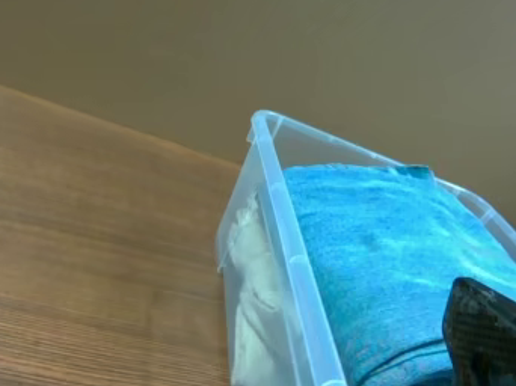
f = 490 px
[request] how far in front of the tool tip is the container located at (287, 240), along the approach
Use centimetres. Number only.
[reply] 16
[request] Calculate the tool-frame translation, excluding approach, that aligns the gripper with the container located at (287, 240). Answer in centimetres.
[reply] 4 right and 11 down
